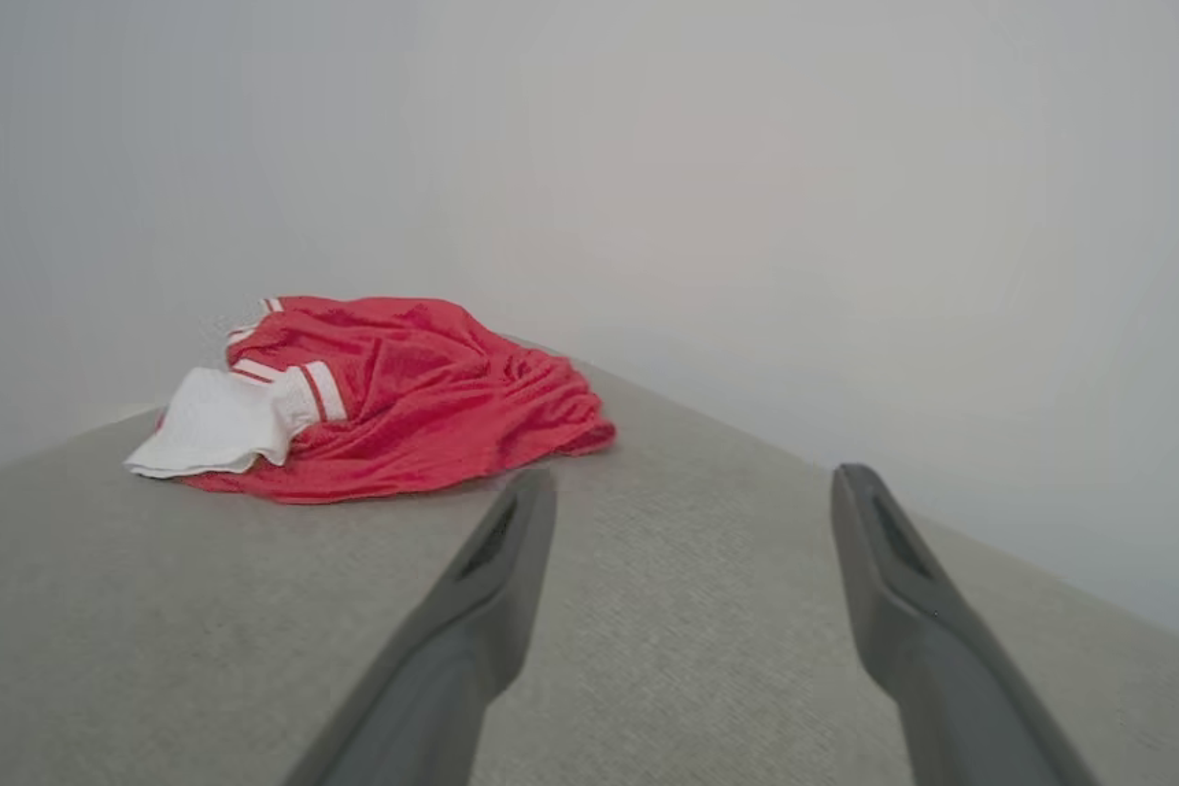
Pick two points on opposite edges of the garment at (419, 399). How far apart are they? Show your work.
Physical size: about 21.8 cm
Opposite edges: (225, 399), (598, 399)
Size in pixels = 598 - 225 = 373 px
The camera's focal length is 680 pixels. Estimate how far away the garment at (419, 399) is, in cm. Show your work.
Depth = focal length * physical size / size in pixels = 680 * 21.8 / 373 = 39.7 cm
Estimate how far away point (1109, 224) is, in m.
0.412
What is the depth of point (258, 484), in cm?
36.3
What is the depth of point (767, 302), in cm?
57.9
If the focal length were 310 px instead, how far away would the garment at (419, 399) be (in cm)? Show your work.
Depth = focal length * physical size / size in pixels = 310 * 21.8 / 373 = 18.1 cm
